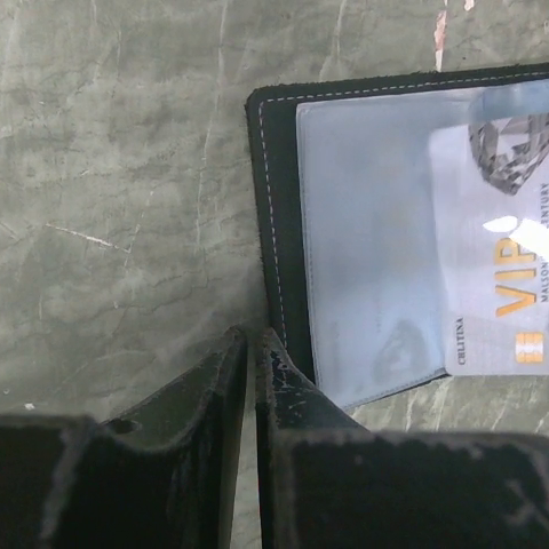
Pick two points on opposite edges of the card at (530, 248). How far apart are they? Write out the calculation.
True size ~ 8.8 cm
Edge pixels: (530, 114), (530, 374)
Size in the image = 374 - 114 = 260 px
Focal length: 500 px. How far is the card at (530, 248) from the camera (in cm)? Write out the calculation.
Distance = focal length * true size / size in the image = 500 * 8.8 / 260 = 16.9 cm
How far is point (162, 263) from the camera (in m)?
0.139
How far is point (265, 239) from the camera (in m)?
0.143
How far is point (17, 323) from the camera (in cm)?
13.1
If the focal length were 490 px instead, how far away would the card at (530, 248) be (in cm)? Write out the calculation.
Distance = focal length * true size / size in the image = 490 * 8.8 / 260 = 16.6 cm
